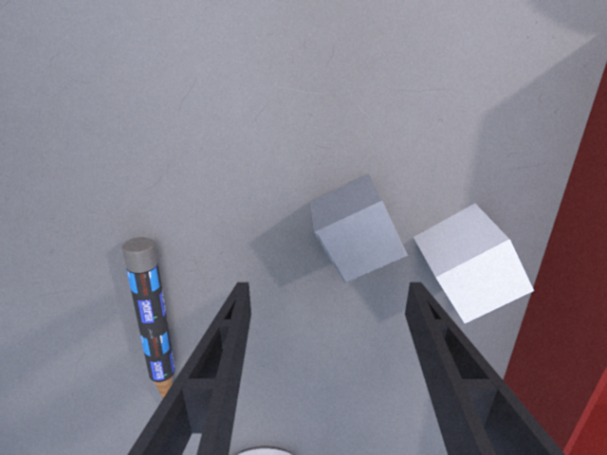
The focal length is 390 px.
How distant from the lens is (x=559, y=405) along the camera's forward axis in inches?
9.93

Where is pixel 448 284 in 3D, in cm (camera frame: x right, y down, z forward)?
(7.9, 3.1, 21.4)

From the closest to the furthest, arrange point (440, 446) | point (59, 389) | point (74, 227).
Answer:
point (74, 227)
point (59, 389)
point (440, 446)

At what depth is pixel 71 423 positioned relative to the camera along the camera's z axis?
322mm

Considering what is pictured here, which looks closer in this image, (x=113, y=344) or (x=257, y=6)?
(x=257, y=6)

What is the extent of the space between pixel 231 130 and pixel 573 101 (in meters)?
0.182

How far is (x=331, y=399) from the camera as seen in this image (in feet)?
1.059

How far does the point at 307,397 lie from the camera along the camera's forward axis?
320 millimetres

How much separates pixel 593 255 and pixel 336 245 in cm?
14.3

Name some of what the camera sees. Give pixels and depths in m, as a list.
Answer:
- cube [356,229]: 0.199 m
- marker [150,310]: 0.244 m

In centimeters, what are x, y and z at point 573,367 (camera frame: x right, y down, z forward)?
(16.3, 8.4, 23.7)

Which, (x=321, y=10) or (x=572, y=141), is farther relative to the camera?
(x=572, y=141)

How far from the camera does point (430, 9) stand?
184 mm

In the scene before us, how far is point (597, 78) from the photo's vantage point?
0.668 feet

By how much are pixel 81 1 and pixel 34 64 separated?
39 millimetres

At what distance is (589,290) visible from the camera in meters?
0.220

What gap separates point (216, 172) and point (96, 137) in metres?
0.064

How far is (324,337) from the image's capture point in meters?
0.287
